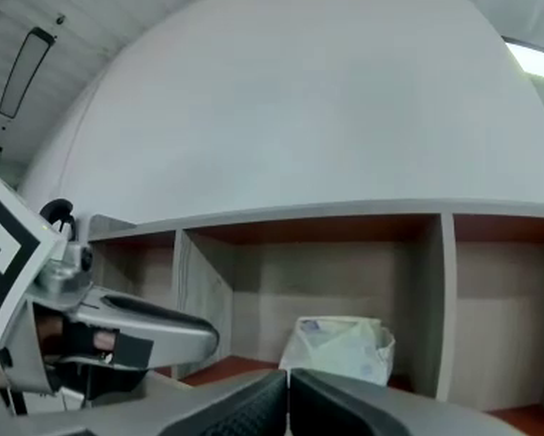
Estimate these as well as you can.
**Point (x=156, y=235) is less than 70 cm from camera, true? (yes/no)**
yes

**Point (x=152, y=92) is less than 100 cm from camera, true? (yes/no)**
yes

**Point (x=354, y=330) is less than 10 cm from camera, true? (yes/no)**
no

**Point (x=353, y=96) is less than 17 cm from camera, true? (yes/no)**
no

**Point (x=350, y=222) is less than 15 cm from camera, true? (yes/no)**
no

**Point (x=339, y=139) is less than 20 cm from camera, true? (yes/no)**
no

